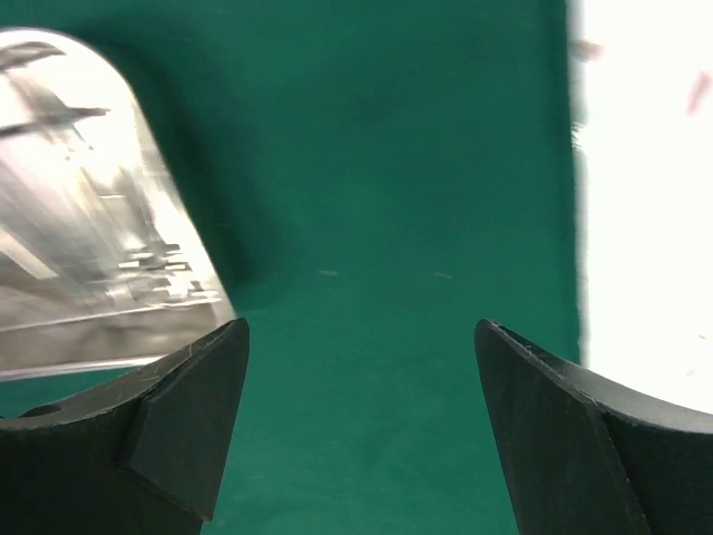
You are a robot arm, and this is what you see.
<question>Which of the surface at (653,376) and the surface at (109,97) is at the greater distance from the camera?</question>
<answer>the surface at (653,376)</answer>
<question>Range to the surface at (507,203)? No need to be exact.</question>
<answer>about 22 cm</answer>
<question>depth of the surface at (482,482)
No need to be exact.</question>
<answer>about 35 cm</answer>
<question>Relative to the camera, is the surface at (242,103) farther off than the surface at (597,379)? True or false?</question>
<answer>true</answer>
